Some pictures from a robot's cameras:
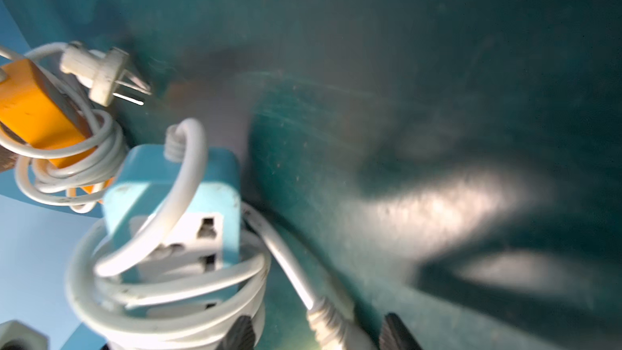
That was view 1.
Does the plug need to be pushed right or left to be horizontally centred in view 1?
right
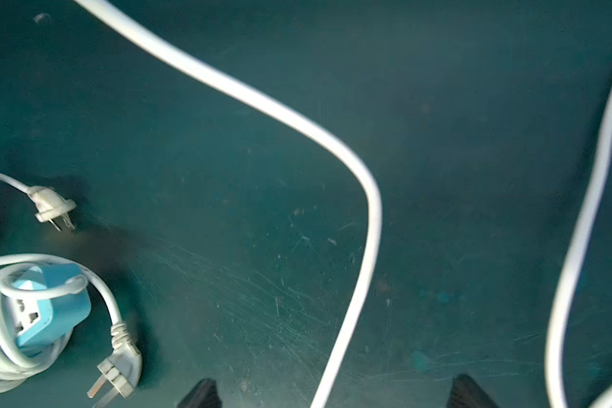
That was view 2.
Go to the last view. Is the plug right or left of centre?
left
